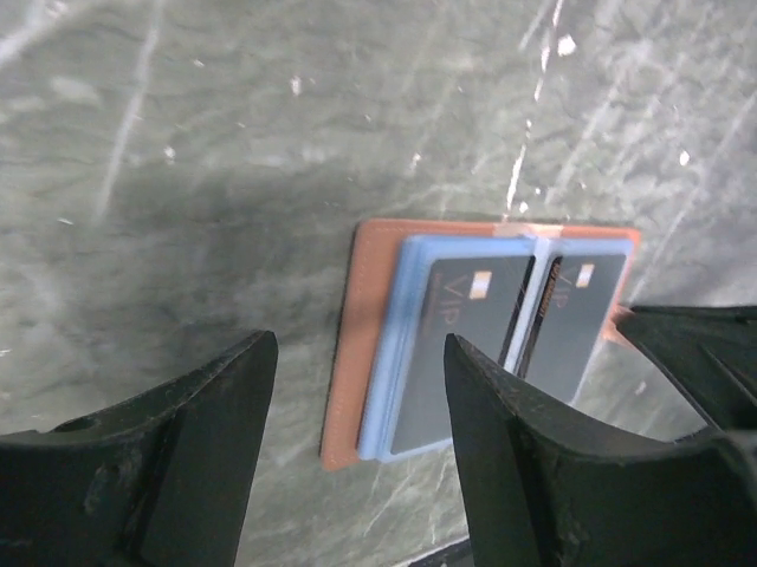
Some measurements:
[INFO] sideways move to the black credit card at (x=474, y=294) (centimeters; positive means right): +3.5
